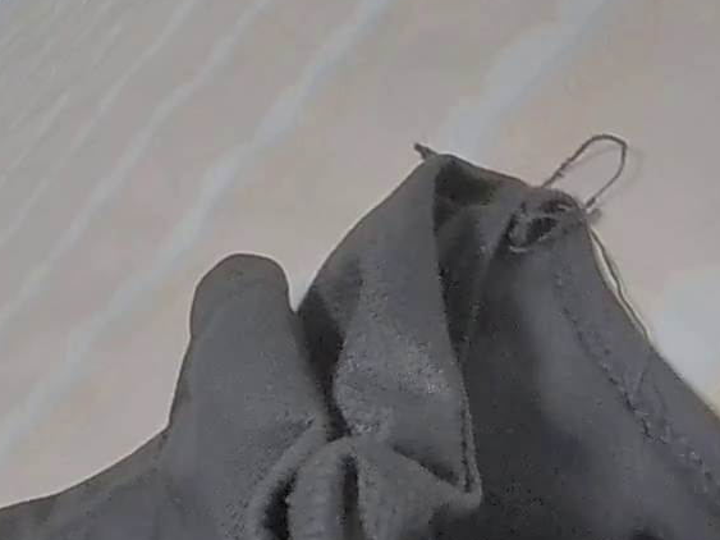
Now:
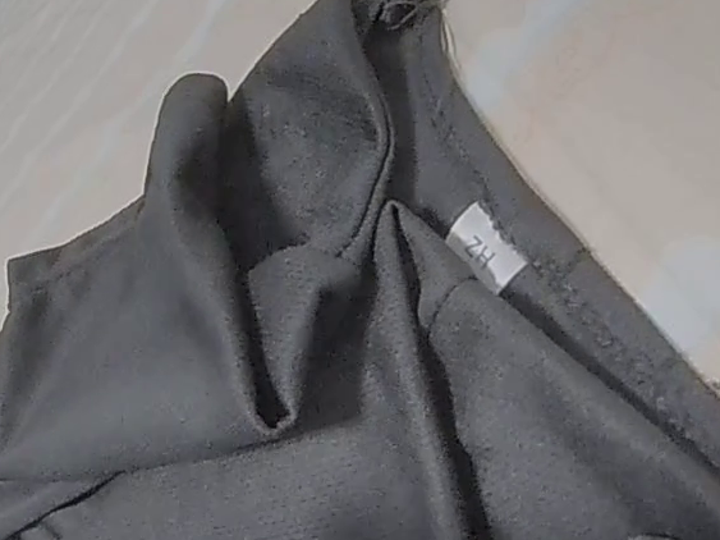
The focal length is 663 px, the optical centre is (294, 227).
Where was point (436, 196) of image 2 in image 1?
[658, 517]
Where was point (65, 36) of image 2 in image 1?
[6, 199]
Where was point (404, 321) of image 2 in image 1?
out of view
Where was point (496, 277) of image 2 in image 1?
out of view
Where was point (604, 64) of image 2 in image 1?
out of view
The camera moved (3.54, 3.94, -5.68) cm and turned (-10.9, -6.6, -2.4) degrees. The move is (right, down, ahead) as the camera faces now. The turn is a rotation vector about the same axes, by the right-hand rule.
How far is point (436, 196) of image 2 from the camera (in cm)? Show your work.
Same point in image 1: (658, 517)
Lens distortion: too large to triangulate
Depth by eye ≈ 14.8 cm
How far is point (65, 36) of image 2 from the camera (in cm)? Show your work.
Same point in image 1: (6, 199)
Lens distortion: too large to triangulate
Depth by eye ≈ 47.5 cm
